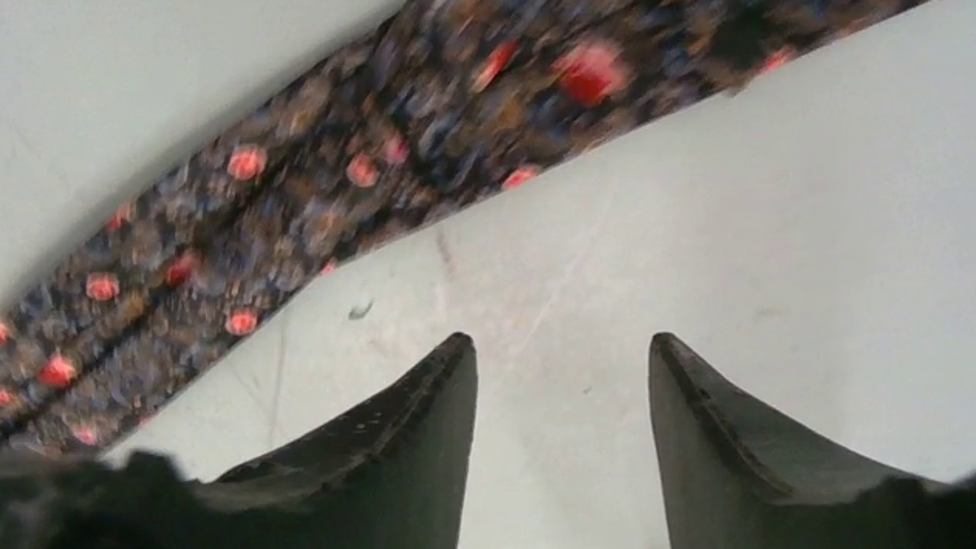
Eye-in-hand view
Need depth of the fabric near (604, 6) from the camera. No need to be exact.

Around 20 cm.

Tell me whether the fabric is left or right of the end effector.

Right.

